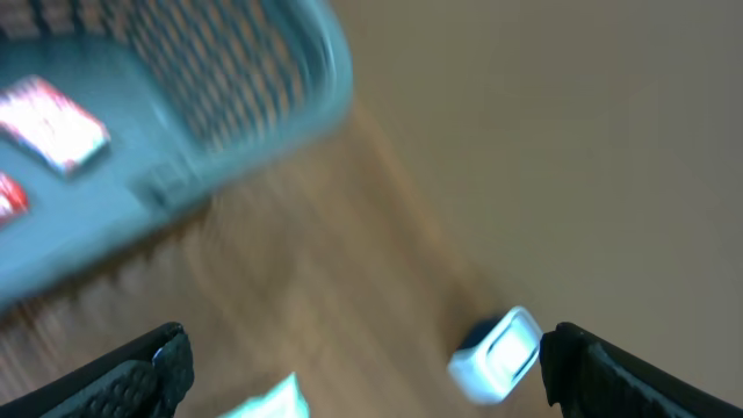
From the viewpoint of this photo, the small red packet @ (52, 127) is 35 cm away.
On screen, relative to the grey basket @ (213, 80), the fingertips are lower.
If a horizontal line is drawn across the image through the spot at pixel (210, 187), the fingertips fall below it.
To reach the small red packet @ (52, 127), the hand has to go left.
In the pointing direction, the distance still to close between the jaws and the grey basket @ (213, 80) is 32 cm.
